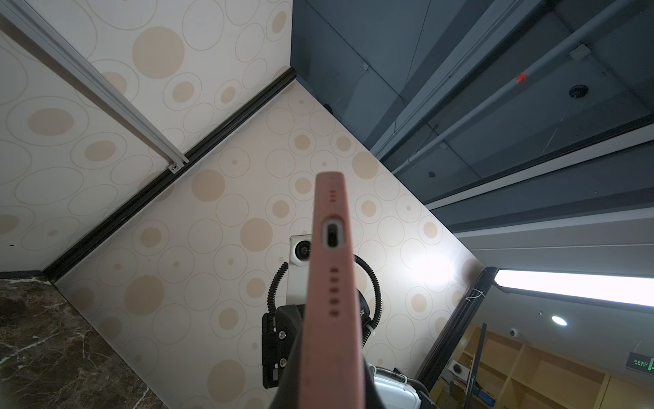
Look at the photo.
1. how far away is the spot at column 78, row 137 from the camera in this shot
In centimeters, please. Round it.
46
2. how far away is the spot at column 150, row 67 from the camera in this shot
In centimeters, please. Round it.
48
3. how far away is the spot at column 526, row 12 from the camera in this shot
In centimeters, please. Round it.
147
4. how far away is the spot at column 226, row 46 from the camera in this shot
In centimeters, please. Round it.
59
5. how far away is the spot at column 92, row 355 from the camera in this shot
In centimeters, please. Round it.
52
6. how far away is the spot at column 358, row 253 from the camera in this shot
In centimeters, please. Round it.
80
